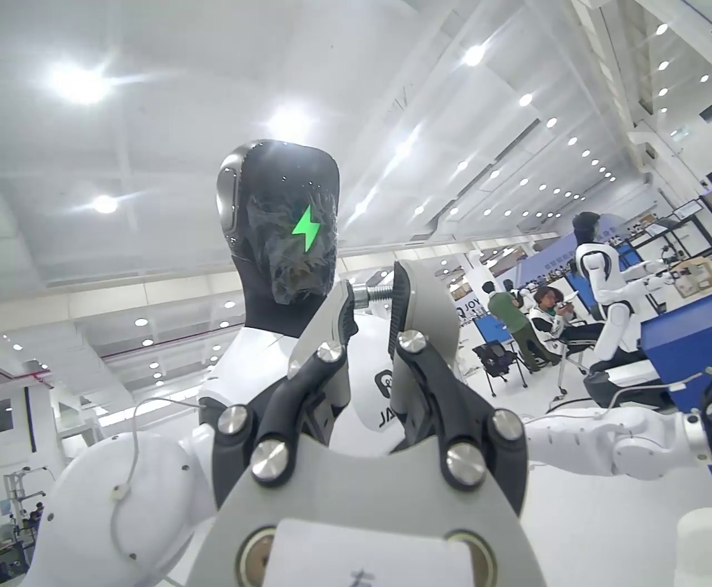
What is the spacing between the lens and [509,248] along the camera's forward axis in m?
6.427

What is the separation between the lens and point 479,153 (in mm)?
4826

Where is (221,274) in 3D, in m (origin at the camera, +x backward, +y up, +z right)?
(-4.416, 0.082, -2.454)

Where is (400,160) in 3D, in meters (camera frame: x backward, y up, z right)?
(-4.312, 1.920, 0.563)

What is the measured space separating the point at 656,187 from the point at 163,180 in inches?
344.25

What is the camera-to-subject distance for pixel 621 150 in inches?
239.28

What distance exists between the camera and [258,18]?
2.277 m

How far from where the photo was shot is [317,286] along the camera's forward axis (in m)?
0.385

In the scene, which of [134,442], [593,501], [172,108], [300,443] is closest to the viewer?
[300,443]

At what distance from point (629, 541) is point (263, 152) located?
2.104 meters

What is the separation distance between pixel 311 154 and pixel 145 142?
11.469 feet

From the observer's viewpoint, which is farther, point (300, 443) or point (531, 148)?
point (531, 148)

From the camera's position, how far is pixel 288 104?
118.90 inches

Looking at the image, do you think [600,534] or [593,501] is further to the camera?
[593,501]

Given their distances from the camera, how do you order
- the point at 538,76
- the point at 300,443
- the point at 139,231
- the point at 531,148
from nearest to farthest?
the point at 300,443, the point at 139,231, the point at 538,76, the point at 531,148

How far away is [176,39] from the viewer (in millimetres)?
2140

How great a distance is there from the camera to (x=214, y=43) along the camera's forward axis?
229.0 centimetres

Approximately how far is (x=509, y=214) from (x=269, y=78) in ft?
19.796

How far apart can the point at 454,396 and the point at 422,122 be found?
4.519 m

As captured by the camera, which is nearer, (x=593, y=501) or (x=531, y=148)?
(x=593, y=501)

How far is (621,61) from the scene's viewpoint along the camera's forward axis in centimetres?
375.3

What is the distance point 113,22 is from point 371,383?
3.406 m

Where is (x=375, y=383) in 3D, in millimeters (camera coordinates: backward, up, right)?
(-306, -120, 12)
